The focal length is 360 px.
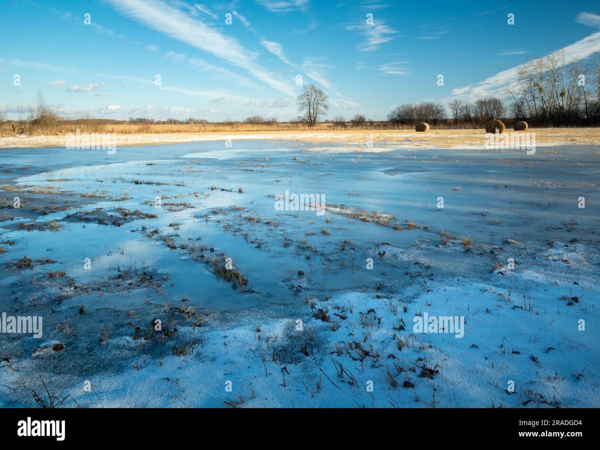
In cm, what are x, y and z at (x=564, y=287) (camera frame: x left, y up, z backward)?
(-394, -93, -542)

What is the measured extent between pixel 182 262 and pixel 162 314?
2.03 meters

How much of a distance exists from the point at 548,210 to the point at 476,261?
17.2 ft

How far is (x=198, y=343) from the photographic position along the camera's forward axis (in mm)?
4300

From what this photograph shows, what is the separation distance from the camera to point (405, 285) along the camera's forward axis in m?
5.73

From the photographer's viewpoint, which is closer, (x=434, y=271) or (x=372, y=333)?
(x=372, y=333)

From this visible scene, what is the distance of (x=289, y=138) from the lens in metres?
53.8

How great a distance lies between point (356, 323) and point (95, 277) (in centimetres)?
449

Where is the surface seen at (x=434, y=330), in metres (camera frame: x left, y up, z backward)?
(-1.65, -1.30, -4.48)

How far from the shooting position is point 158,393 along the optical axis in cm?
347

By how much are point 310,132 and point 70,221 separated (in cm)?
6477

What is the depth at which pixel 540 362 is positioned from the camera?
376 cm

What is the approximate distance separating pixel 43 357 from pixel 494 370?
4.84 m

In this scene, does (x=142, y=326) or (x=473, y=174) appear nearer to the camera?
(x=142, y=326)

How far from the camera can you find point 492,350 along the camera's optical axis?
4.01 m

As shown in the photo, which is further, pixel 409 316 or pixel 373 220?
pixel 373 220

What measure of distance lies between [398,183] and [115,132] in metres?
62.9

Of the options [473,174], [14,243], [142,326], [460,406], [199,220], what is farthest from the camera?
[473,174]

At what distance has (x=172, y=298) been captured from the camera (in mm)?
5440

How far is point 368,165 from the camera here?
21.7 metres

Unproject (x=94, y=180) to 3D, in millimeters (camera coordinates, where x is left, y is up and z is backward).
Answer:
(9846, 2107, -17367)

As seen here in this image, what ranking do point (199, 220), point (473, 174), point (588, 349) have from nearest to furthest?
1. point (588, 349)
2. point (199, 220)
3. point (473, 174)

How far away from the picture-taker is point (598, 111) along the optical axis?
195 ft
